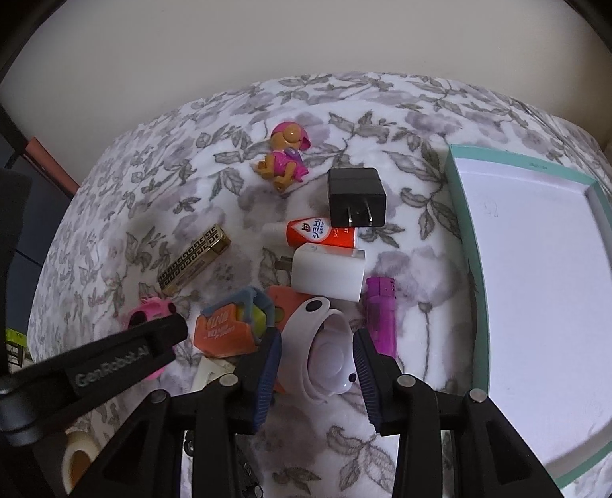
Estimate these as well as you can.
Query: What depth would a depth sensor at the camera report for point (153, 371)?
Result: 70 millimeters
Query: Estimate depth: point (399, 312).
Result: 153 millimeters
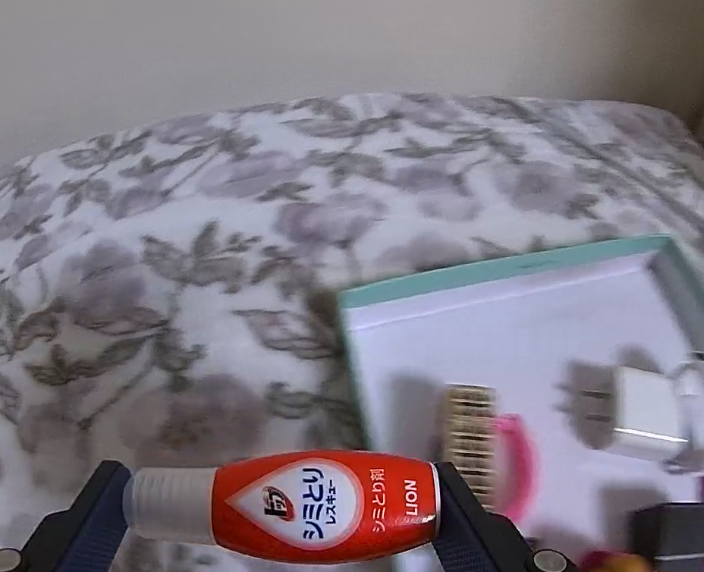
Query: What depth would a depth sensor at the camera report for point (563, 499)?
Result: 192 millimeters
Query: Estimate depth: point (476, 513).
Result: 90 millimeters
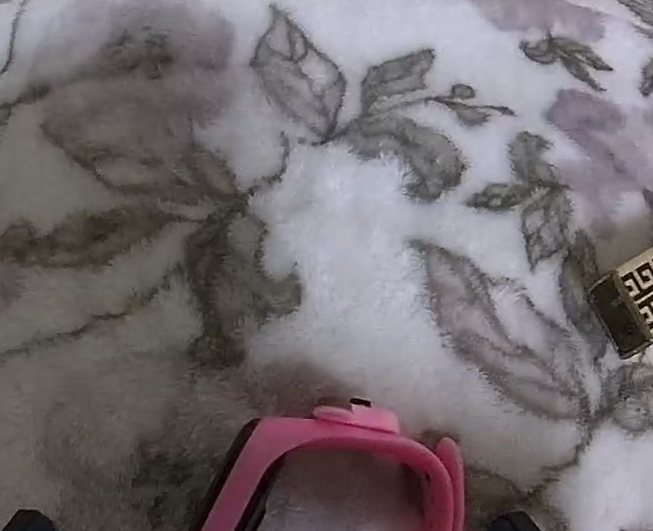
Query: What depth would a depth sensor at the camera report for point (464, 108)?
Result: 157 millimeters
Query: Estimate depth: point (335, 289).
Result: 128 millimeters
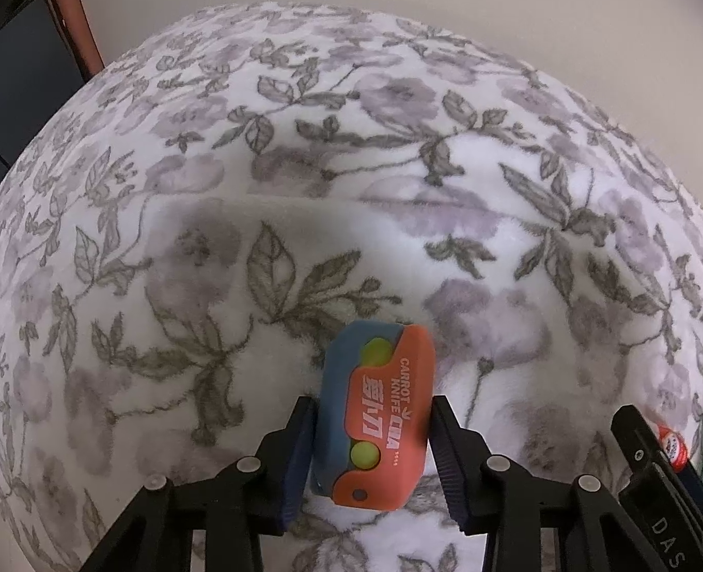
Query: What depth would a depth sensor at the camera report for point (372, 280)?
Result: 152 millimeters
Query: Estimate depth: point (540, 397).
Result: 130 millimeters
